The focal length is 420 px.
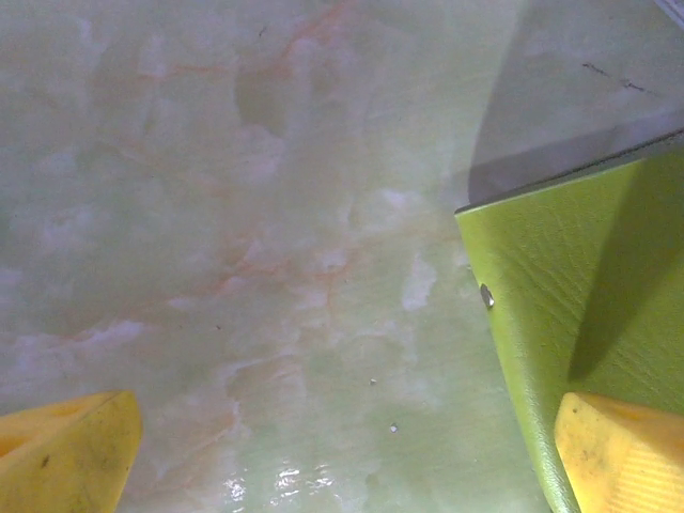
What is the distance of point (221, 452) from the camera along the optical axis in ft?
0.369

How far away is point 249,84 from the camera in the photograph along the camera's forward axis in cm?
11.3

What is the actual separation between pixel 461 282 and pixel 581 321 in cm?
3.0

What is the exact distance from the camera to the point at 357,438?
4.44 inches

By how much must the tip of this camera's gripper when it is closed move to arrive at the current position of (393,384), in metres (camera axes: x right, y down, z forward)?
(0.013, 0.005, 0.018)

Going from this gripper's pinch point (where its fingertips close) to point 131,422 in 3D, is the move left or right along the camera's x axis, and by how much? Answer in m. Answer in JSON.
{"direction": "left", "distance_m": 0.048}

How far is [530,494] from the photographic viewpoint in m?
0.113

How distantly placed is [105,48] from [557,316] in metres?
0.135

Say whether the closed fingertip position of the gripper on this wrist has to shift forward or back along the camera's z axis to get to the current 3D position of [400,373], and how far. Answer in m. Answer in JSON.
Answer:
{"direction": "forward", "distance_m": 0.018}

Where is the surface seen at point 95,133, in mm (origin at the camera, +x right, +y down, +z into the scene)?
(-67, -33, 113)

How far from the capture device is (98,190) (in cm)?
11.2

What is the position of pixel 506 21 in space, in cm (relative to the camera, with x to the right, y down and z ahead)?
(4.5, -6.4, 11.4)

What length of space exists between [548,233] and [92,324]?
11.9 cm

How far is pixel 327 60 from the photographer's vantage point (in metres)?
0.113

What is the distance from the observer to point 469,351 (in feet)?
0.371

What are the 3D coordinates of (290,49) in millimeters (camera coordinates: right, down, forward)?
(-14, -56, 113)

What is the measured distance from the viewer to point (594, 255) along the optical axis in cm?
9.7

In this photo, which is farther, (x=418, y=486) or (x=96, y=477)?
(x=418, y=486)

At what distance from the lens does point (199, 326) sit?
0.369 ft

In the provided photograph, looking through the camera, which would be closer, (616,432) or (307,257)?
(616,432)

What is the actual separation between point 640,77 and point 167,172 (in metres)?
0.132

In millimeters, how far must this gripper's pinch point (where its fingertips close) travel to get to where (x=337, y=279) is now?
30

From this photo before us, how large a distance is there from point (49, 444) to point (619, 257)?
12.0 centimetres

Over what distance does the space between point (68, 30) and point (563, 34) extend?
135 mm

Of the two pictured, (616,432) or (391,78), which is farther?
(391,78)
